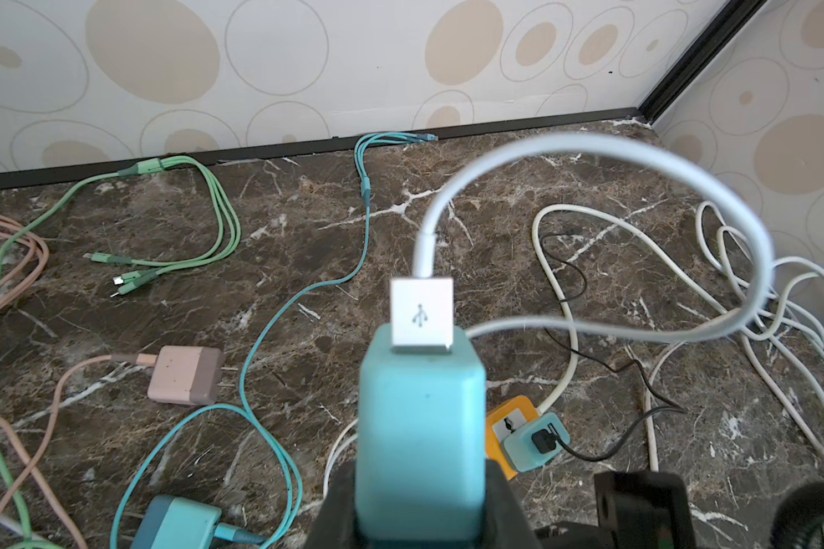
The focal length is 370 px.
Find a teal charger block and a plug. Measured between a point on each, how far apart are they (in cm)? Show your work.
Teal charger block: at (419, 461), depth: about 7.1 cm
Plug: at (186, 375), depth: about 30.2 cm
Difference across the image: about 19.2 cm
Depth difference = 30.2 - 7.1 = 23.1 cm
Distance = sqrt(difference across the image^2 + depth difference^2) = sqrt(19.2^2 + 23.1^2) = 30.0 cm
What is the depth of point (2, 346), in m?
0.305
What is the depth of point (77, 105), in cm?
36.5
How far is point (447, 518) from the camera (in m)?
0.072
